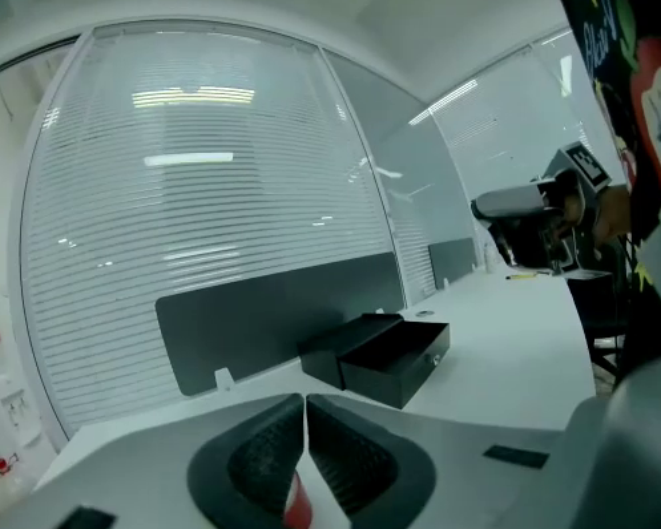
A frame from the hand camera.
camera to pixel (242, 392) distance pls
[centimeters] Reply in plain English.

The z-distance from the camera to pixel (242, 392) is 35.5 cm.

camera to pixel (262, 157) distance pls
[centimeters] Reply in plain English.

The z-distance from the camera to pixel (262, 157) is 59.0 cm.

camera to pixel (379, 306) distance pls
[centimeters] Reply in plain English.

The z-distance from the camera to pixel (379, 306) is 70.3 cm.

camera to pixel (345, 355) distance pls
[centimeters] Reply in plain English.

The z-distance from the camera to pixel (345, 355) is 34.4 cm.

